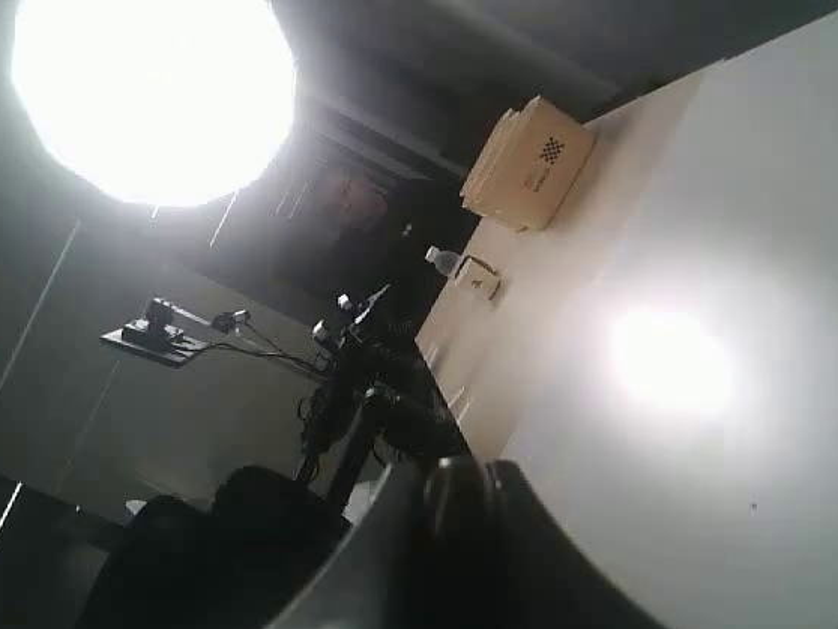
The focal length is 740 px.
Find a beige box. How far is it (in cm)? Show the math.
Pixel: (536, 149)
Endpoints: (498, 219), (558, 110)
Apparent size = sqrt((558 - 498)**2 + (219 - 110)**2) = 124 px
True size ~ 27.3 cm
Depth = focal length * true size / apparent size = 740 * 27.3 / 124 = 162.9 cm
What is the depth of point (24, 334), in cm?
323.2
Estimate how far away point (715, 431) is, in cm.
61.3
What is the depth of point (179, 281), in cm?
319.3
